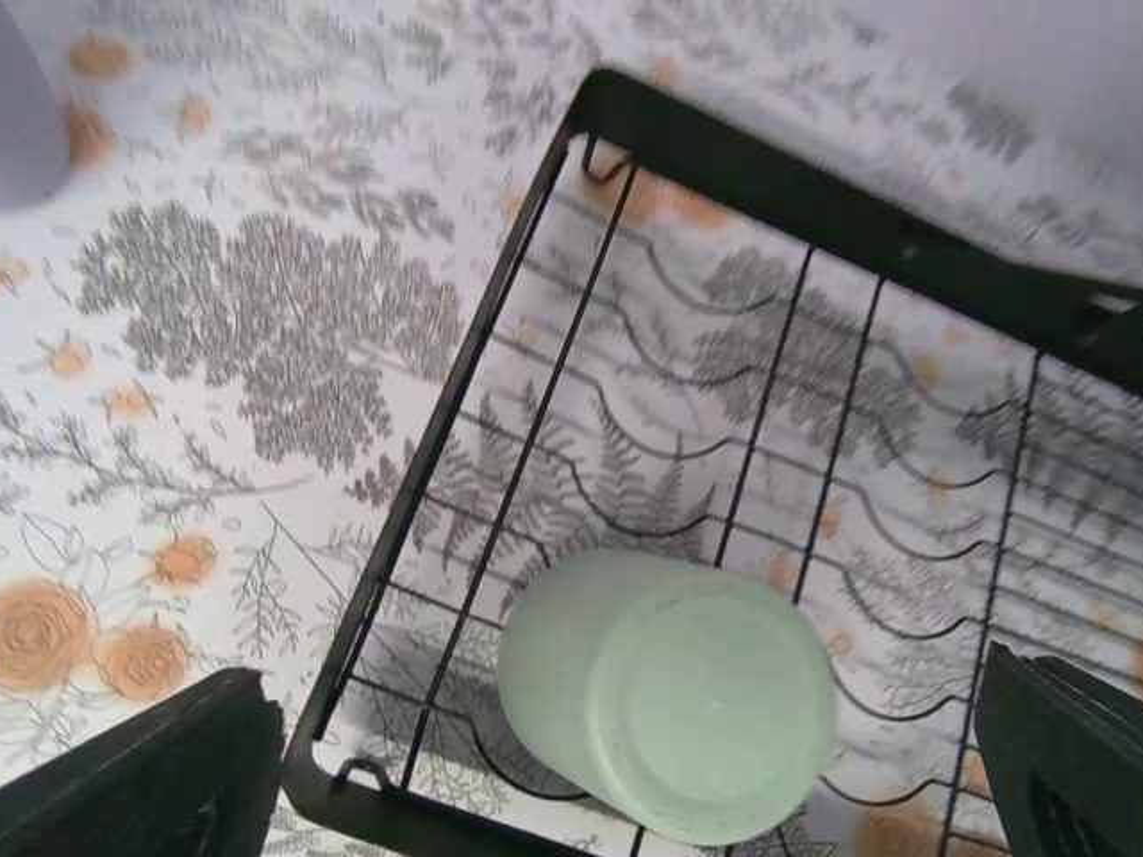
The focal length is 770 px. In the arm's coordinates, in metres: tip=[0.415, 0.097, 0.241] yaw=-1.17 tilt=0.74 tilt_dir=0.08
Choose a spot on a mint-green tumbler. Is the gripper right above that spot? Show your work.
Mint-green tumbler: pixel (665, 704)
Where the gripper would land: (504, 658)
Offset right in the picture ~ 0.024 m
Offset up in the picture ~ -0.007 m
Picture right, in the arm's axes = (cos(yaw), sin(yaw)) = (cos(-1.17), sin(-1.17)) = (0.390, -0.921)
Picture up, in the arm's axes = (-sin(yaw), cos(yaw)) = (0.921, 0.390)
Move = offset right * picture right + offset up * picture up = 0.024 * (0.390, -0.921) + (-0.007) * (0.921, 0.390) = (0.003, -0.025) m
Goal = tip + move = (0.415, 0.097) + (0.003, -0.025) = (0.418, 0.072) m
Length of the move = sqrt(0.003**2 + (-0.025)**2) = 0.025 m
Lined up (within 0.02 m)? 0.025 >= 0.02, so no
